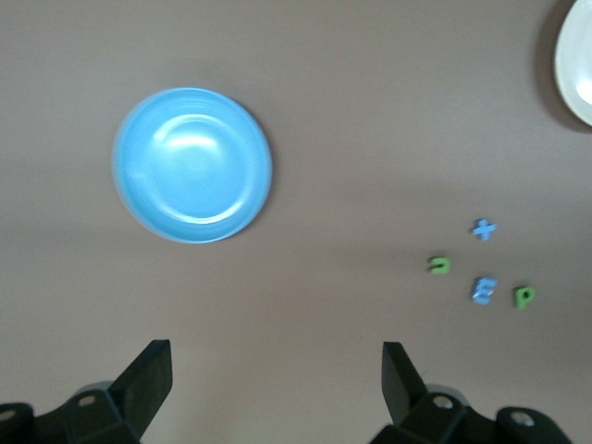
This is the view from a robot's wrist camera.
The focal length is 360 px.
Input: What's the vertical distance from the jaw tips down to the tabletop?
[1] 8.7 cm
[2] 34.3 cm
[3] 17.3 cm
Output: 2
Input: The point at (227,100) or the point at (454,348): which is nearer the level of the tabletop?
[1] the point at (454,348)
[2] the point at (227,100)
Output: 1
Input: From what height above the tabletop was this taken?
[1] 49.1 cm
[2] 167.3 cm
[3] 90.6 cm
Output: 1
